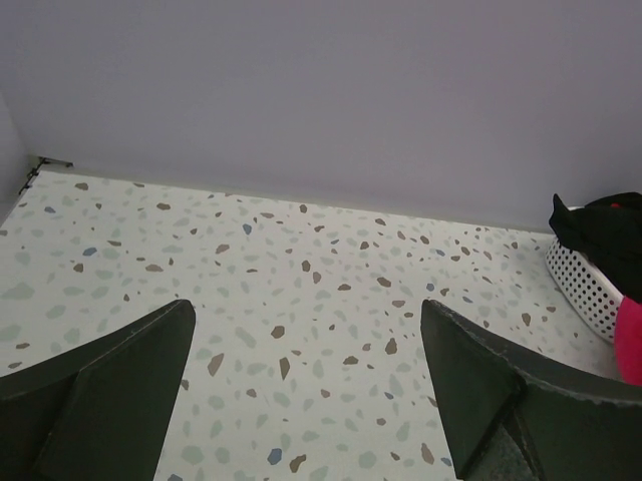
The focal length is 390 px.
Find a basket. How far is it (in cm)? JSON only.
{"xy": [596, 300], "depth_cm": 54.7}
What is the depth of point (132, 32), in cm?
46.9
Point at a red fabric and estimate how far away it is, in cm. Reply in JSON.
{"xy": [625, 316], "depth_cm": 50.1}
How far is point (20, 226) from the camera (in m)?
0.477
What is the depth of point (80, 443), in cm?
7.9
